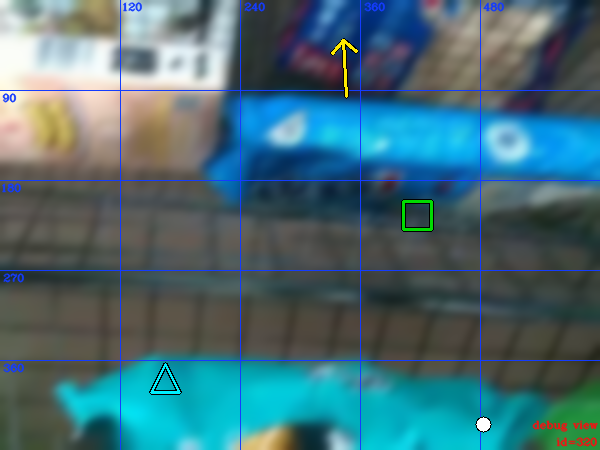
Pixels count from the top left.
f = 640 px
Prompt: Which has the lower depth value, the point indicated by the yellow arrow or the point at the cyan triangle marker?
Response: point at the cyan triangle marker

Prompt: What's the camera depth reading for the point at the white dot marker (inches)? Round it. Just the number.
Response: 6

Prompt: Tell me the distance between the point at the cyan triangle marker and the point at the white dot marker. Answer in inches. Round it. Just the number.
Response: 3

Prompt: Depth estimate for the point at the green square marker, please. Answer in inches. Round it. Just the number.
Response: 14

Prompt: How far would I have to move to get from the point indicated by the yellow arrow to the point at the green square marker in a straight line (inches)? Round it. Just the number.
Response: 6

